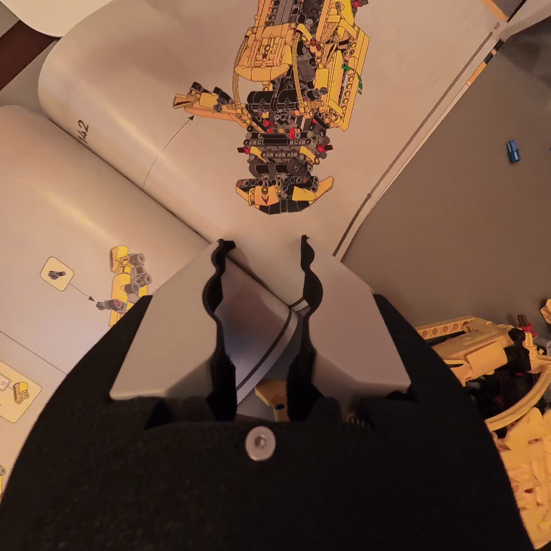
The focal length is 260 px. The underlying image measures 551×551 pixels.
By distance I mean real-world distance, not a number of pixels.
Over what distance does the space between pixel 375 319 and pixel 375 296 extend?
0.041 ft

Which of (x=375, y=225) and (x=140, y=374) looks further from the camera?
(x=375, y=225)

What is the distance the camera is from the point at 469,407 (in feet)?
0.206

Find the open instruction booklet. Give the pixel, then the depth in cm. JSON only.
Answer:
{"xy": [159, 58], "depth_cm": 13.5}

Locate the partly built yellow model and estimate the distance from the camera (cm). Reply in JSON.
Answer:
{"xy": [490, 356], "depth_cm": 15.9}

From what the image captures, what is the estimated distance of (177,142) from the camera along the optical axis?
0.440 feet

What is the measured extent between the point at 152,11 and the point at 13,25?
8.5cm

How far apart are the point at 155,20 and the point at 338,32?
4.58 inches

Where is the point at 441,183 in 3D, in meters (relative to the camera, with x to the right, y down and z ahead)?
(0.120, -0.068, 0.188)

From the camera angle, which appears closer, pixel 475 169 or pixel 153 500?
pixel 153 500

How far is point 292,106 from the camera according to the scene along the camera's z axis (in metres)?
0.161

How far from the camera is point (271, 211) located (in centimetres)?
15.2

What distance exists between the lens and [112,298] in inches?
5.36

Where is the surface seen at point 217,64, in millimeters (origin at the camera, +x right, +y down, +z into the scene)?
(-36, -129, 148)

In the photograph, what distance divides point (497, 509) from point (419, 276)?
16.3cm

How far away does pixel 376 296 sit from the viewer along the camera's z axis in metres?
0.094

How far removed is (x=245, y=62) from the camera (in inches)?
6.07

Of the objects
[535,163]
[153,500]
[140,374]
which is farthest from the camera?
[535,163]

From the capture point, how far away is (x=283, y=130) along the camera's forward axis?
158 millimetres
